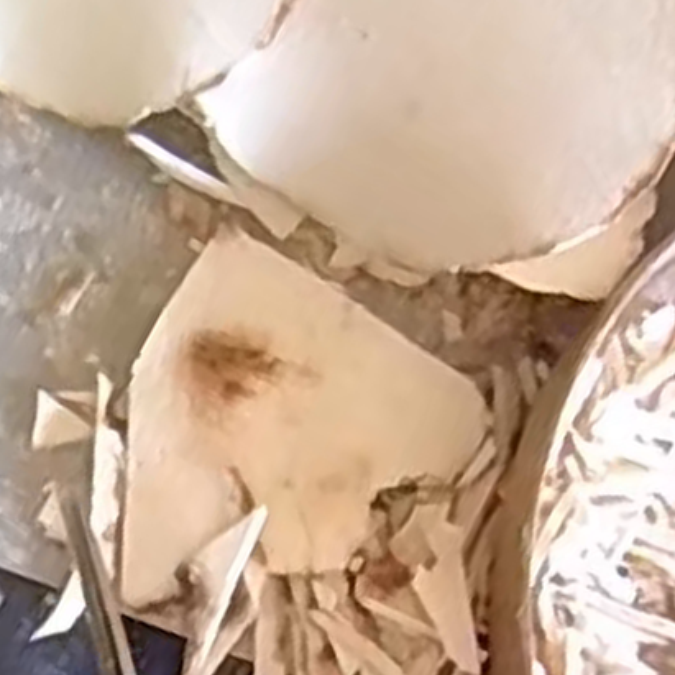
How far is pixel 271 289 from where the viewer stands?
1.395 feet

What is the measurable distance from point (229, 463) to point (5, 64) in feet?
0.519

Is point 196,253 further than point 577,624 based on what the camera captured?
Yes

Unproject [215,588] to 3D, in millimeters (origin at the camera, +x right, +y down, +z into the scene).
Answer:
(-37, 75, 391)

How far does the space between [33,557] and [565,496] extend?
166 mm

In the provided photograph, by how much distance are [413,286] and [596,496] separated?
9.2 cm

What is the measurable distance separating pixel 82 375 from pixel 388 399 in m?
0.100

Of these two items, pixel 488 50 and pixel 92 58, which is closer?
pixel 488 50

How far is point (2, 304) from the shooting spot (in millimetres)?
430

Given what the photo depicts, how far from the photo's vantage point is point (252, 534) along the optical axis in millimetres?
391

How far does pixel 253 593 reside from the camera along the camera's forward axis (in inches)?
15.68

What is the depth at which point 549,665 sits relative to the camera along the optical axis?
0.388 meters

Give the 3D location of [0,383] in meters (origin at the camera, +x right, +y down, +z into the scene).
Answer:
(-0.111, 0.015, 0.424)

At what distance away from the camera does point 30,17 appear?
43.2 centimetres

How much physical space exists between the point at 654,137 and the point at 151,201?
0.167m

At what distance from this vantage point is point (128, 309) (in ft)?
1.417

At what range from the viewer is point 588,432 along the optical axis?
15.94 inches

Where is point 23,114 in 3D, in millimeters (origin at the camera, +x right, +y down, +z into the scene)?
(-109, -78, 448)

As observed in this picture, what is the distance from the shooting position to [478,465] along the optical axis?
413mm

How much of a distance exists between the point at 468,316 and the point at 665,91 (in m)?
0.104
